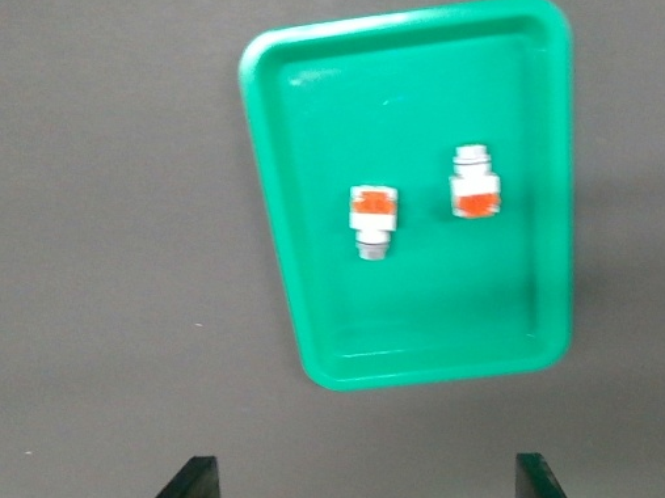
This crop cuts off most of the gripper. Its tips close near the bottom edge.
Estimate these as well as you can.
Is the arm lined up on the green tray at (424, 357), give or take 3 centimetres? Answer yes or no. no
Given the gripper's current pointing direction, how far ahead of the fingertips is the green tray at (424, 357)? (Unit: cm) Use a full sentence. The approach depth from the fingertips to the green tray at (424, 357) is about 35.5 centimetres.
